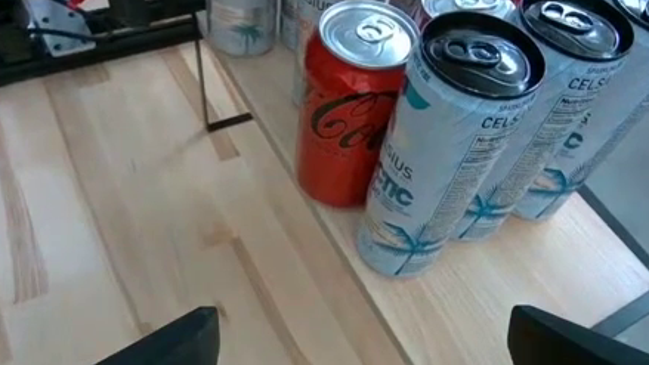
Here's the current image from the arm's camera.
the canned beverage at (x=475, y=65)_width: 2.0 in.
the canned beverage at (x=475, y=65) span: 6.2 in.
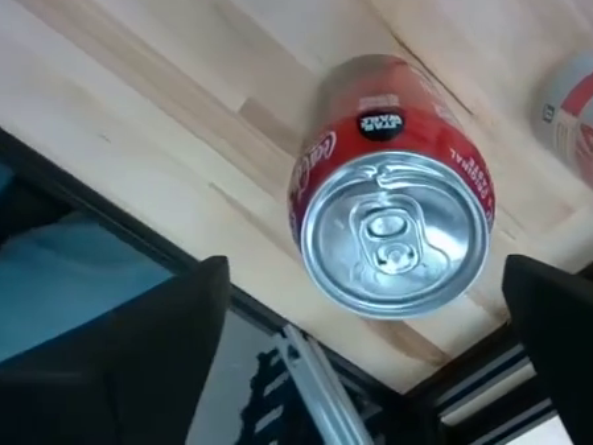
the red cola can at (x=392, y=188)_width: 2.2 in.
